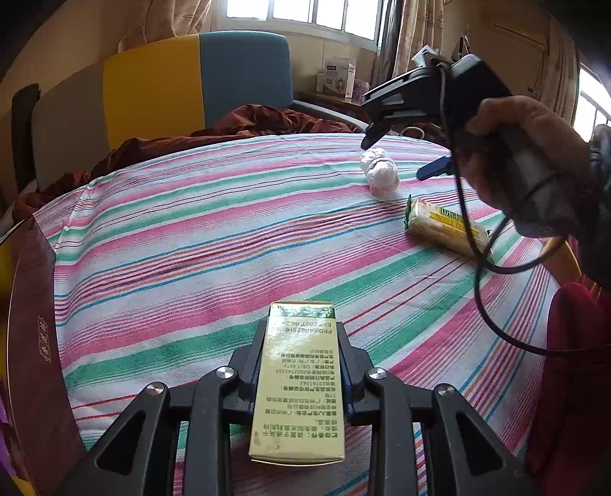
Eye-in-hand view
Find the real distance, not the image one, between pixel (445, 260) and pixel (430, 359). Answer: 105 mm
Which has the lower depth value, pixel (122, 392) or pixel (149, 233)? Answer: Pixel (122, 392)
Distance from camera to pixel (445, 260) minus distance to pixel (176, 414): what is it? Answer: 120 mm
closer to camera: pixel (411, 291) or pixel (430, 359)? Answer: Pixel (430, 359)
